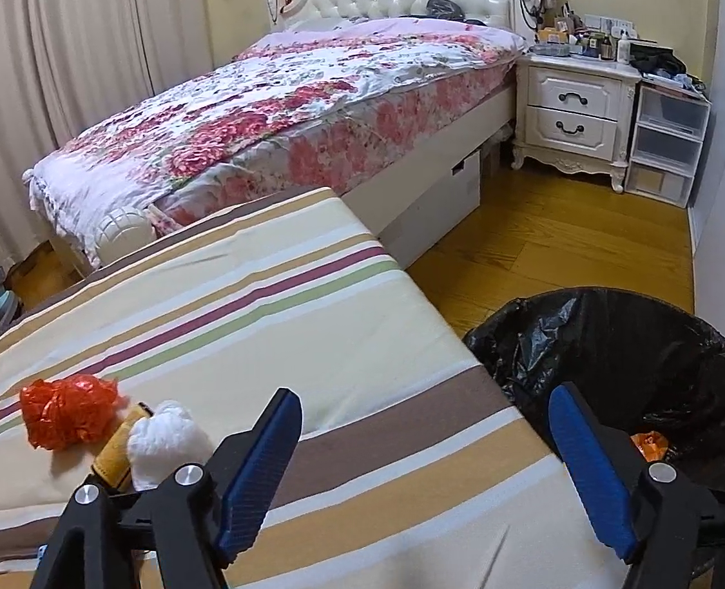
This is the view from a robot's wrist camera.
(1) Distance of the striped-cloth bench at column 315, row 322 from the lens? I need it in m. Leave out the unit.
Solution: 0.245
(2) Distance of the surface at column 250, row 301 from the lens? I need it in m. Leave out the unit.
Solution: 0.272
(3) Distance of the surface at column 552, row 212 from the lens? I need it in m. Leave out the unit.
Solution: 1.399
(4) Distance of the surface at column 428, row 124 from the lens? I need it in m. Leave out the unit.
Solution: 1.040
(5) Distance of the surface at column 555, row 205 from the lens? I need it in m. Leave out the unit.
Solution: 1.436
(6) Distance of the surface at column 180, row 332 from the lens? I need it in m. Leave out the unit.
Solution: 0.264
